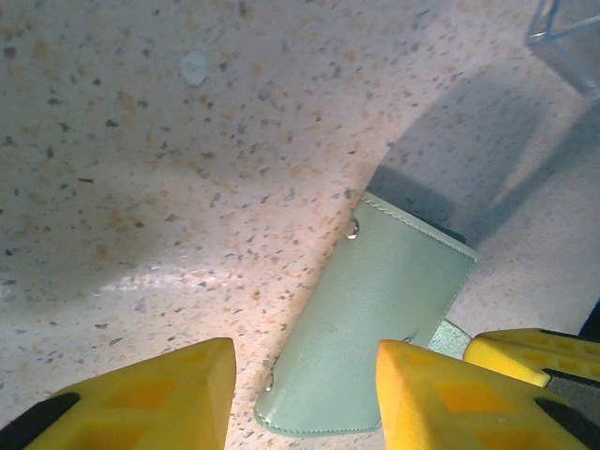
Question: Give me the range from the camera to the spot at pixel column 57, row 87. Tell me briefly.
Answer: Roughly 7.8cm from the viewpoint.

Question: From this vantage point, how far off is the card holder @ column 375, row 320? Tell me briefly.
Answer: 14.6cm from the camera.

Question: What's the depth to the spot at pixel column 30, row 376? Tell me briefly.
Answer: 9.9cm.

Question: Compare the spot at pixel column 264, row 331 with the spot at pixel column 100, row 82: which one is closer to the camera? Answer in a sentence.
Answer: Pretty sure it's the spot at pixel column 100, row 82.

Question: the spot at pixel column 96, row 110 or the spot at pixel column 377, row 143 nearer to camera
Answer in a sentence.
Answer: The spot at pixel column 96, row 110 is the nearer one.

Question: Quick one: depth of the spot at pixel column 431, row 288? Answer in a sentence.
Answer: I'd say 15.8cm.

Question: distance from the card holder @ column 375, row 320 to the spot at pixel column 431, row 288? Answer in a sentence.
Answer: It's about 3.1cm.

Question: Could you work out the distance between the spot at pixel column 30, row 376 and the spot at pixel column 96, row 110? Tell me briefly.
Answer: Looks like 7.5cm.

